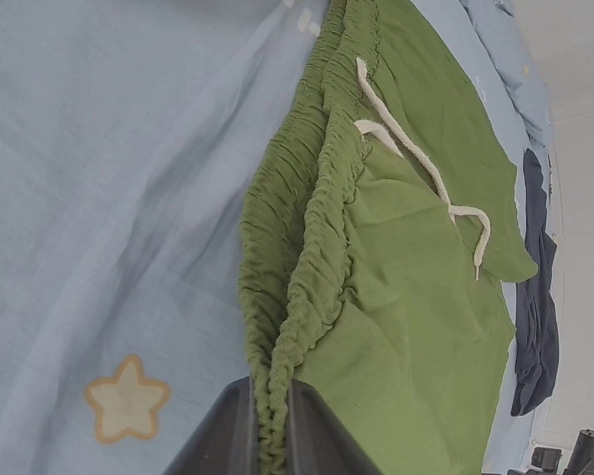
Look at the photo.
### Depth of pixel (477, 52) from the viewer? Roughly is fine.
0.50 m.

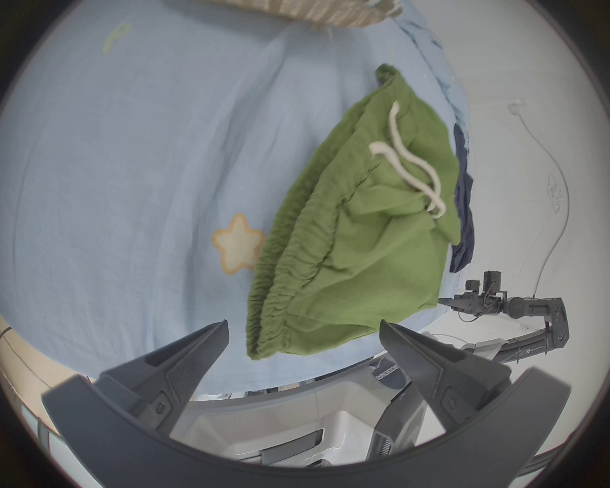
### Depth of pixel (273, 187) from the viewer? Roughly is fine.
0.11 m.

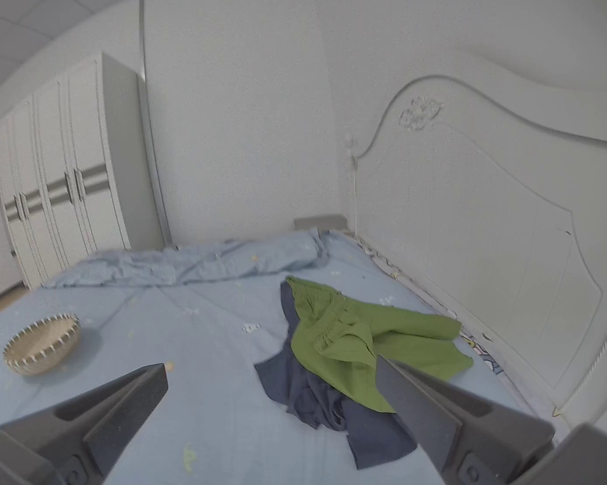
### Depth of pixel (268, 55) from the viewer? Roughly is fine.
1.51 m.

